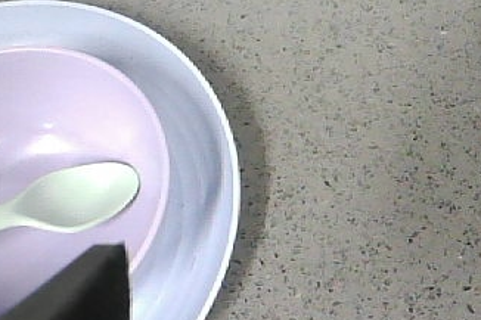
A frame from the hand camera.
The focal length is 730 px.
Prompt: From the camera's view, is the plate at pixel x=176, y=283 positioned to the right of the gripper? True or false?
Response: false

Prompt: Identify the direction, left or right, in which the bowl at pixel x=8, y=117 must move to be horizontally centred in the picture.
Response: right

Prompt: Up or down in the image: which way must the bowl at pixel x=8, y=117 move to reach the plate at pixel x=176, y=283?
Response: down

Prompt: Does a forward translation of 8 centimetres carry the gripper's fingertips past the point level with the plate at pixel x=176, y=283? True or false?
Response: false

